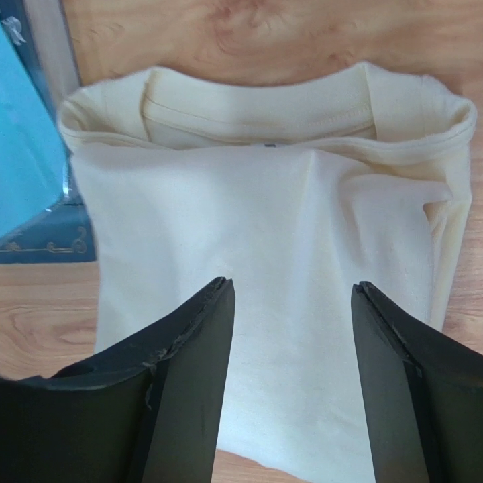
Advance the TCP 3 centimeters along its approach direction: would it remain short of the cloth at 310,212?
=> Yes.
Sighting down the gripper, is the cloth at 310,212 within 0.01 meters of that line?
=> No.
